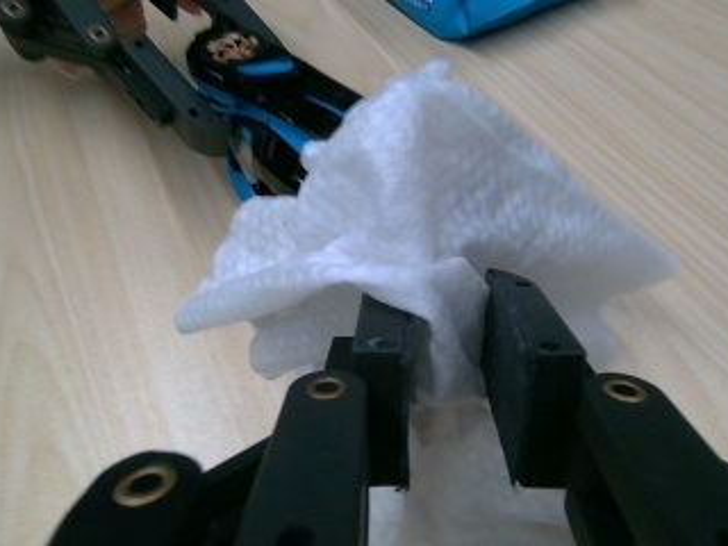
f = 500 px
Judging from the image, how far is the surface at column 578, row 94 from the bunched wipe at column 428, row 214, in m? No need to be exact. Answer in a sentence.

Measured in 3D, the distance from the surface at column 578, row 94 to the bunched wipe at column 428, row 214 is 0.19 meters.

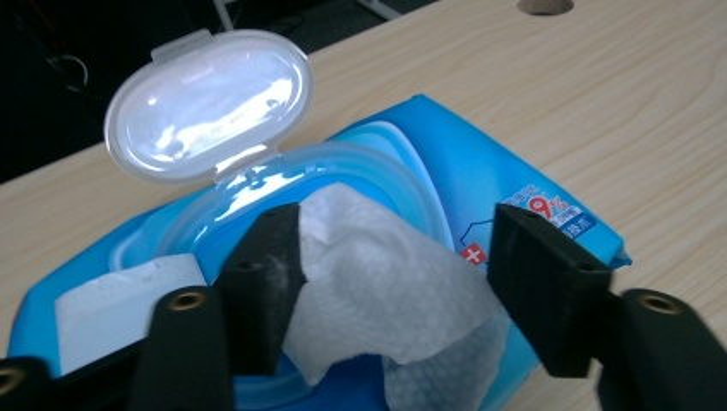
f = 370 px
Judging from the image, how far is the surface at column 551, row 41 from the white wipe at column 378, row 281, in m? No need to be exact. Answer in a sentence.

Measured in 3D, the distance from the surface at column 551, row 41 to the white wipe at column 378, row 281 is 0.31 meters.

